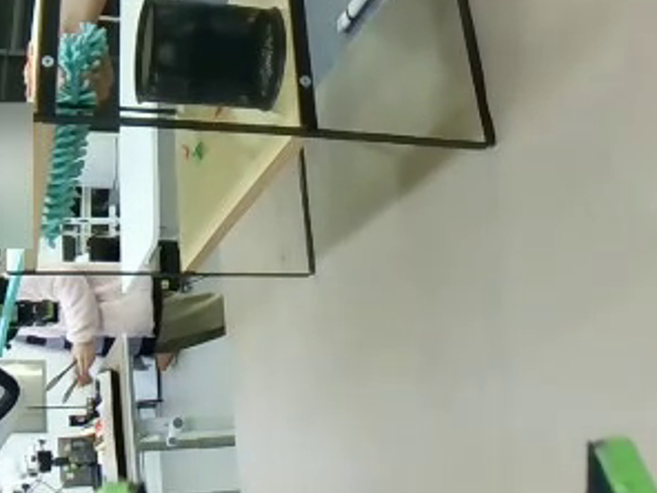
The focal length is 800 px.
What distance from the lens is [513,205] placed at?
58.5 cm

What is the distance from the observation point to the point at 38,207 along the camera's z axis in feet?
2.125

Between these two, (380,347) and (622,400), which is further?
(380,347)

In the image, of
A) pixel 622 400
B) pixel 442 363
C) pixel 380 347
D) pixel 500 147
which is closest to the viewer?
pixel 622 400

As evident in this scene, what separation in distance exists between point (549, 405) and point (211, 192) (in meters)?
0.390

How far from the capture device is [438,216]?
68.9 centimetres

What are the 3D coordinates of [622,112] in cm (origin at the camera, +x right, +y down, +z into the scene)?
(18.5, -8.4, 47.4)

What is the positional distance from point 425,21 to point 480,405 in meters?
0.345

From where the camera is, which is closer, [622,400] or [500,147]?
[622,400]

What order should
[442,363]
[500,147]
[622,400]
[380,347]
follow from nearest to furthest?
[622,400]
[500,147]
[442,363]
[380,347]

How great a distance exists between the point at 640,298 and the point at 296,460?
2.131ft

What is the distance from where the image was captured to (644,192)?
1.499 feet

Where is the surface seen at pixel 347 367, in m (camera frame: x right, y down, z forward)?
(0.020, 0.133, 0.870)

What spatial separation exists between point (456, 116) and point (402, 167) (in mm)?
102

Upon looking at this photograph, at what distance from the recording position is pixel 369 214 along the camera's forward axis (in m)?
0.815

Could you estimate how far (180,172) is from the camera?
0.910m

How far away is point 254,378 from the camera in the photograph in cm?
118.6

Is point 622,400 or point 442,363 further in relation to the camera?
point 442,363

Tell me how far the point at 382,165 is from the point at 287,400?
403 mm

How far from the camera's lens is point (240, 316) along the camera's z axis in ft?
4.054

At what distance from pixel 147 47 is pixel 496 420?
1.274 ft

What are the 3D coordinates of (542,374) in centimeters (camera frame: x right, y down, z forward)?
(15.2, 9.1, 54.8)

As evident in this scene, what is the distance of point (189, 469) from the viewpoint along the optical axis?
3.371m
